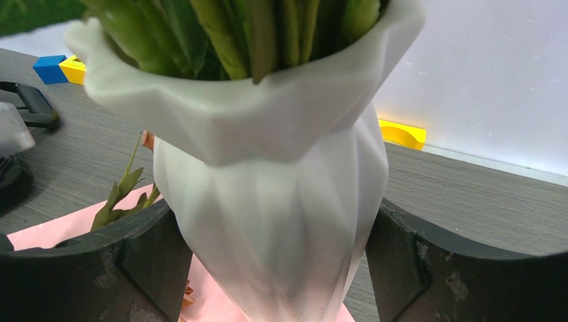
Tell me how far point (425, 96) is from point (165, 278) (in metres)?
0.335

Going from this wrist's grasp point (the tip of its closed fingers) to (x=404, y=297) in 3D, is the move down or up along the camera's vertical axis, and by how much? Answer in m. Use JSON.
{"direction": "down", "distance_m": 0.027}

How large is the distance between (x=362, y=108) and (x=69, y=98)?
522 millimetres

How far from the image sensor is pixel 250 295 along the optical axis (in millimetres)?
102

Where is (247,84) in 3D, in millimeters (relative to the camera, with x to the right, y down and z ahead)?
(-7, -15, 56)

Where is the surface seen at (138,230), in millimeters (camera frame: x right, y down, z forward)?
(-45, 21, 89)

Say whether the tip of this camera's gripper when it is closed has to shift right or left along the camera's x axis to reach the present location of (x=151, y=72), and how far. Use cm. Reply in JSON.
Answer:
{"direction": "left", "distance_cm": 2.4}

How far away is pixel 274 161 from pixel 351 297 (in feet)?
0.724

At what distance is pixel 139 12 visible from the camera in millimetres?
51

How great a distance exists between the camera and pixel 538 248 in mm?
270

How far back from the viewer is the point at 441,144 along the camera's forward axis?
37.5 centimetres

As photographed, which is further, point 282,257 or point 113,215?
point 113,215

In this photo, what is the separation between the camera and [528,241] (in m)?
0.274

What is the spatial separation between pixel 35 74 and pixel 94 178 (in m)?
0.309

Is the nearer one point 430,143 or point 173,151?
point 173,151

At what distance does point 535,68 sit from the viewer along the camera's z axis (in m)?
0.279

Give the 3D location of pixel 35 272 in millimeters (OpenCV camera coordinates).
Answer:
(-44, 19, 50)

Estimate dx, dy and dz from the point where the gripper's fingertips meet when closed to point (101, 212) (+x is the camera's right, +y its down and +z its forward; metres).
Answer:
(-0.151, 0.025, 0.090)

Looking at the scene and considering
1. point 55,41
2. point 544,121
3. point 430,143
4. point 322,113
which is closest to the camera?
point 322,113

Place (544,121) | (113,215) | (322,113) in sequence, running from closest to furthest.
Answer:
(322,113)
(113,215)
(544,121)

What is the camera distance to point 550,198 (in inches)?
12.01

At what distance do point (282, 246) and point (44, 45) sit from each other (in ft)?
2.204

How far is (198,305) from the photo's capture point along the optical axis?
241 mm

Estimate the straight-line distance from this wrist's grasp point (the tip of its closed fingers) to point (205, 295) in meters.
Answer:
0.152

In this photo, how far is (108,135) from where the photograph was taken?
1.268ft

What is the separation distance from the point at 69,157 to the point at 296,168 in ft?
1.307
